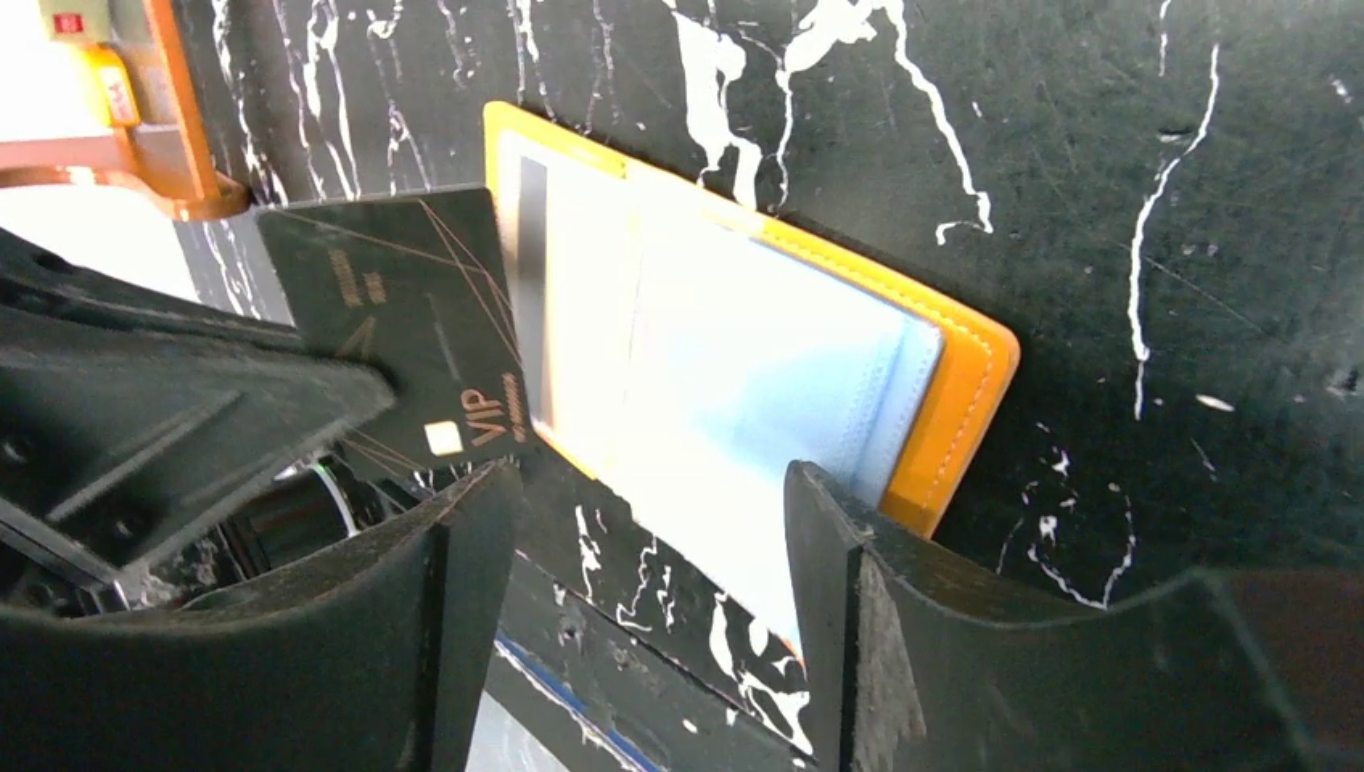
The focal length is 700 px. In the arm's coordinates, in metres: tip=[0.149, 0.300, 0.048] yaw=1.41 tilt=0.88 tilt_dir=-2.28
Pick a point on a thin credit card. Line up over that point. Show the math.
Thin credit card: at (385, 264)
Going straight down, the gripper lands at: (731, 431)
Error right in the image ≈ -0.077 m
Error up in the image ≈ 0.034 m
Image right, in the arm's axes = (cos(yaw), sin(yaw)) = (cos(1.41), sin(1.41)) = (0.160, 0.987)
Image up, in the arm's axes = (-sin(yaw), cos(yaw)) = (-0.987, 0.160)
Move = error right × image right + error up × image up = -0.077 × (0.160, 0.987) + 0.034 × (-0.987, 0.160) = (-0.046, -0.071) m
Goal = tip + move = (0.149, 0.300) + (-0.046, -0.071) = (0.103, 0.229) m
Distance to move = √((-0.046)² + (-0.071)²) = 0.085 m
Lined up to begin with (within 0.02 m)? 0.085 ≥ 0.02, so no
